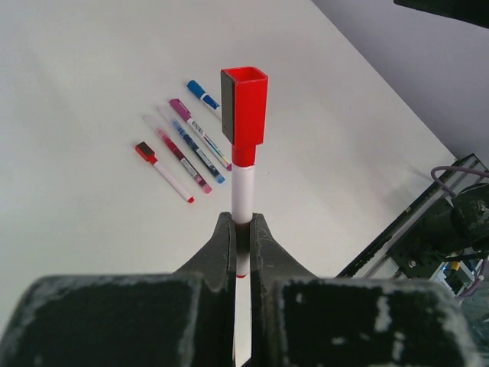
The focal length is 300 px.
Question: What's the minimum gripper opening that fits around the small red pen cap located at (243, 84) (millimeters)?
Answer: 14 millimetres.

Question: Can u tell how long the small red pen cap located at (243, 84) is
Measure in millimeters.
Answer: 33 millimetres.

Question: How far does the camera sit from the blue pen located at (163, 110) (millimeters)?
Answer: 438 millimetres.

